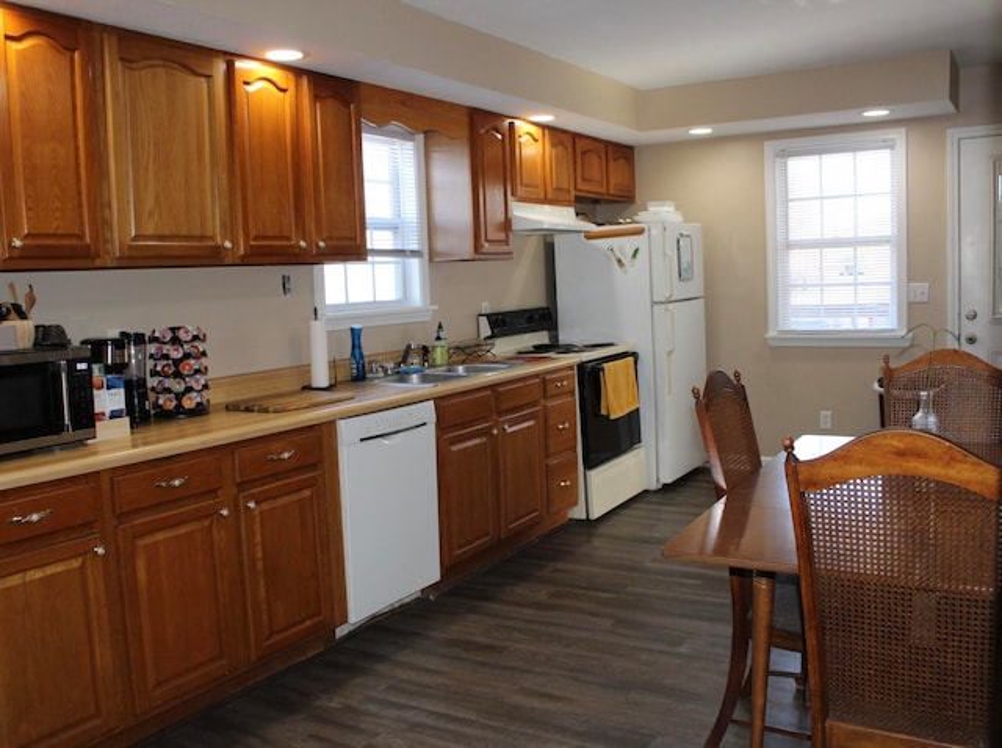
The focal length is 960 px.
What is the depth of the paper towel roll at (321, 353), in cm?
397.5
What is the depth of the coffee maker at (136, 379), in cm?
326.8
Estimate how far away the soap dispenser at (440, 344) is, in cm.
488.3
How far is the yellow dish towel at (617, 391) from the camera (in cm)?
540.6
